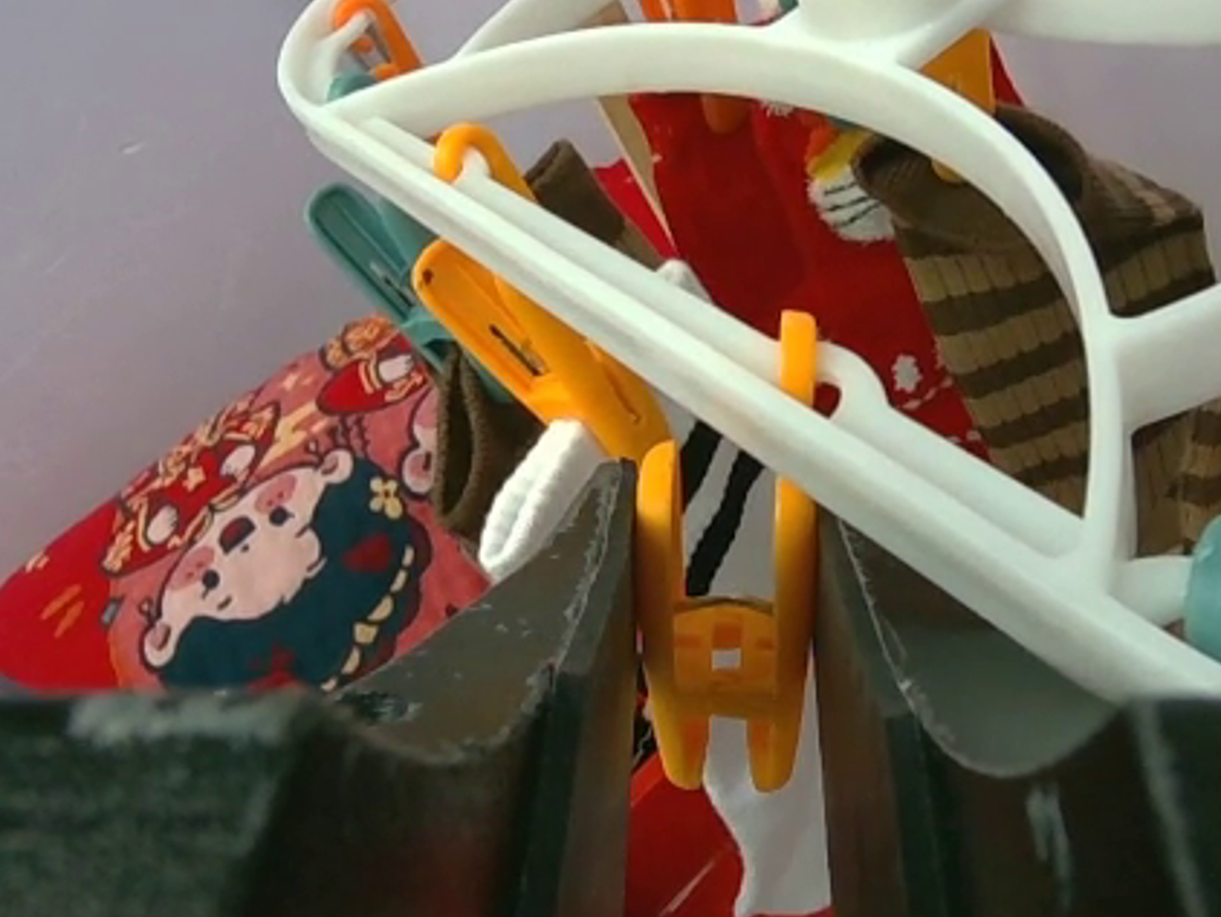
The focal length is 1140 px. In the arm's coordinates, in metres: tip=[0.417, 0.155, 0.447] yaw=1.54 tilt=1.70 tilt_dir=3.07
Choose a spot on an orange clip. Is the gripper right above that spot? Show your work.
Orange clip: pixel (687, 632)
Going straight down, the gripper lands at: (733, 501)
Gap right in the image: about -0.002 m
Gap up in the image: about -0.023 m
Image right, in the arm's axes = (cos(yaw), sin(yaw)) = (cos(1.54), sin(1.54)) = (0.031, 1.000)
Image up, in the arm's axes = (-sin(yaw), cos(yaw)) = (-1.000, 0.031)
Move = gap right * image right + gap up * image up = -0.002 * (0.031, 1.000) + (-0.023) * (-1.000, 0.031) = (0.023, -0.003) m
Target = tip + move = (0.417, 0.155) + (0.023, -0.003) = (0.440, 0.152) m
Distance to move = sqrt(0.023^2 + (-0.003)^2) = 0.023 m
Lined up (within 0.02 m)? 0.023 >= 0.02, so no
